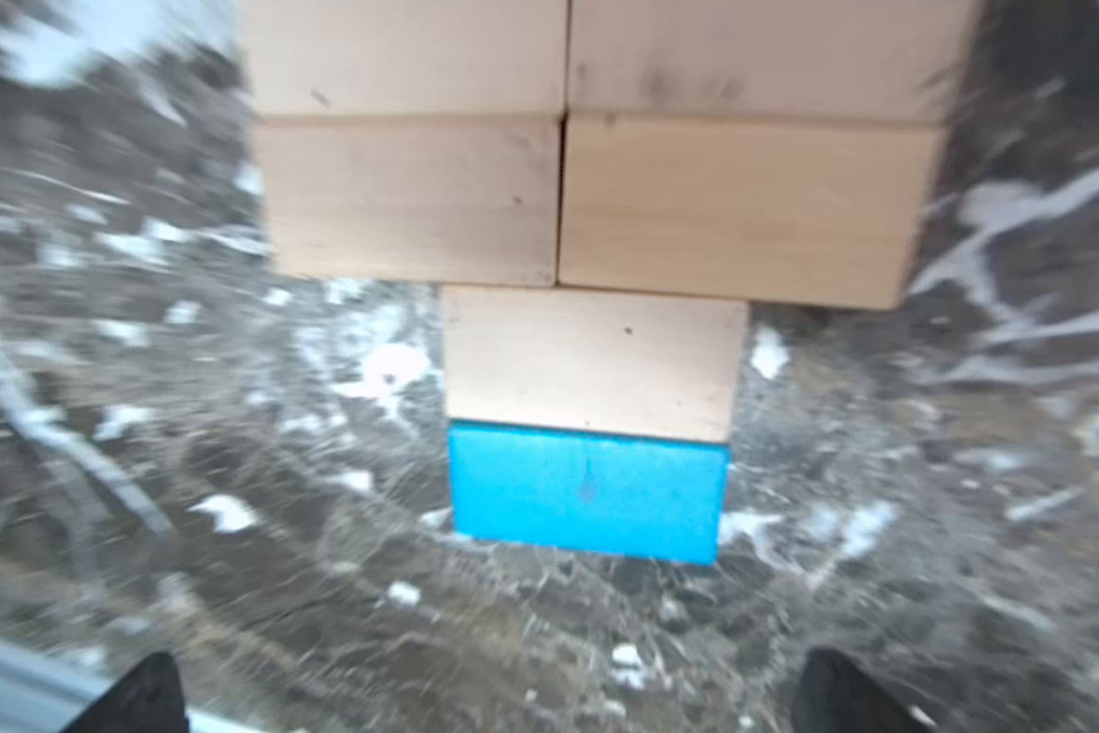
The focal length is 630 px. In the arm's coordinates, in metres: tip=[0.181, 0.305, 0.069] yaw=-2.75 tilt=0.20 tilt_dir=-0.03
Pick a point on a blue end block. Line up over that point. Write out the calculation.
Blue end block: at (584, 492)
Spot straight below the gripper: (535, 492)
Gap right in the image ≈ 0.010 m
Gap up in the image ≈ 0.001 m
Image right, in the arm's axes = (cos(yaw), sin(yaw)) = (cos(-2.75), sin(-2.75)) = (-0.924, -0.382)
Image up, in the arm's axes = (-sin(yaw), cos(yaw)) = (0.382, -0.924)
Move = gap right × image right + gap up × image up = 0.010 × (-0.924, -0.382) + 0.001 × (0.382, -0.924) = (-0.009, -0.005) m
New position = tip + move = (0.181, 0.305) + (-0.009, -0.005) = (0.172, 0.300) m
Distance to move = √((-0.009)² + (-0.005)²) = 0.010 m
Lined up before moving (within 0.02 m)? 0.010 < 0.02, so yes
